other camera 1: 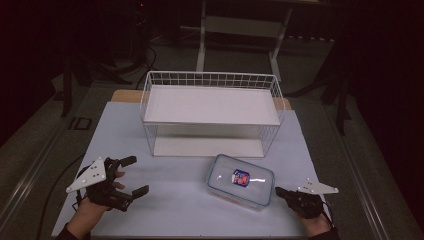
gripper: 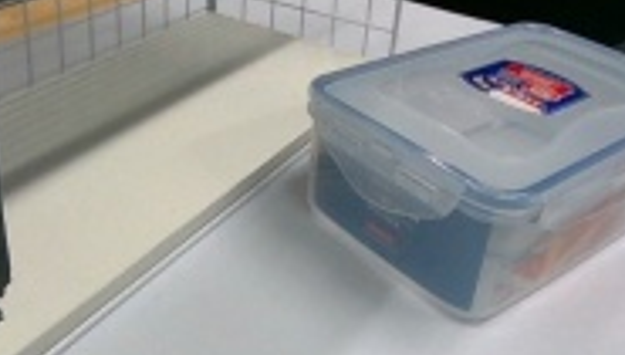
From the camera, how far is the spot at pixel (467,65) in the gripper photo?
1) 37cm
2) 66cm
1
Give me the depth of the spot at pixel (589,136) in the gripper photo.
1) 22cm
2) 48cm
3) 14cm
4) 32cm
4
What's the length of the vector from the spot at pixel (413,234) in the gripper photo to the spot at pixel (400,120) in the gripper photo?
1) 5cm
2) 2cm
1
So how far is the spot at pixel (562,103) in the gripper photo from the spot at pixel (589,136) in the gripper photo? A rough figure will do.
3cm
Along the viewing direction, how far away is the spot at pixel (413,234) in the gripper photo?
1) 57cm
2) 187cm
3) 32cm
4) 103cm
3
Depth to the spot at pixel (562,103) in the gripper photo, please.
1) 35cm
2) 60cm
1
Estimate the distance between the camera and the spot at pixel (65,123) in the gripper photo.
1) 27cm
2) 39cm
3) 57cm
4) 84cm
2
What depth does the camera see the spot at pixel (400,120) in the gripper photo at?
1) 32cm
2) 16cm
1
